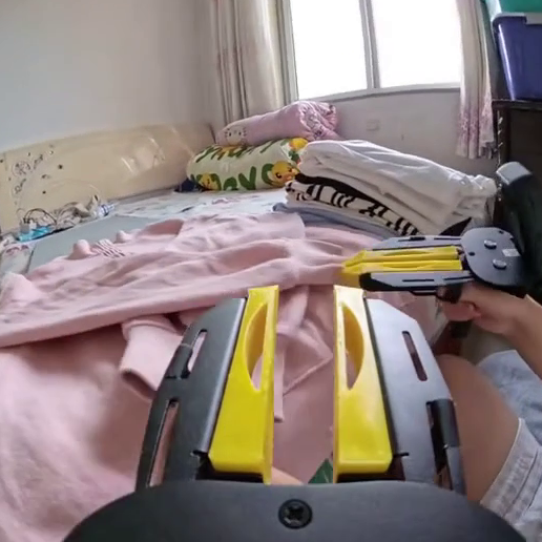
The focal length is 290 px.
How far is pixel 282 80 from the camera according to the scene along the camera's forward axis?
120.42 inches

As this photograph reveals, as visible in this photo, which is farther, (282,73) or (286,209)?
(282,73)

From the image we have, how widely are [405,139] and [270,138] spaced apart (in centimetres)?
117.6

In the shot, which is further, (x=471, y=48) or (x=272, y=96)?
(x=272, y=96)

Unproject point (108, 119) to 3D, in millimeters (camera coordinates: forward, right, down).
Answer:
(2830, -1856, -1699)

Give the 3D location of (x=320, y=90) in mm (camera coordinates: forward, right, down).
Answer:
(2920, 514, -2011)

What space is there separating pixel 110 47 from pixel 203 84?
1.327 meters

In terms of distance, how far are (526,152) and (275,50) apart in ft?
9.618

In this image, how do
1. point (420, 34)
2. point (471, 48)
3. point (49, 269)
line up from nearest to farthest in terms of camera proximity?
point (49, 269) < point (471, 48) < point (420, 34)

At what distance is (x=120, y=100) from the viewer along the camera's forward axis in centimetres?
285.2

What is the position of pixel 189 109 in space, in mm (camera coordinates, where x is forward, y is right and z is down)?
(3475, -1091, -2085)

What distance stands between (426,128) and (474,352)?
6.053 feet

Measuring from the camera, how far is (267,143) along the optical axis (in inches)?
94.54

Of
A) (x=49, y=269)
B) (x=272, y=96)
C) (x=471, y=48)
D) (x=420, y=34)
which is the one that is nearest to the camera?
(x=49, y=269)

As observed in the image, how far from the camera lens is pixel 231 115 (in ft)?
10.773

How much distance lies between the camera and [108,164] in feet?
9.561

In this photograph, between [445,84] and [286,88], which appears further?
[286,88]

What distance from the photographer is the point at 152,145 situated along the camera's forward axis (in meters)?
3.241

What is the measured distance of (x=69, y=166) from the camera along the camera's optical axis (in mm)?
2624

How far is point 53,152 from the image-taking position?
2.476 meters

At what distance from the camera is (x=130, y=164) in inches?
121.63

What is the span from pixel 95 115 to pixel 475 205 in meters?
3.580

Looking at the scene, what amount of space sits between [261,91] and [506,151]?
103.30 inches
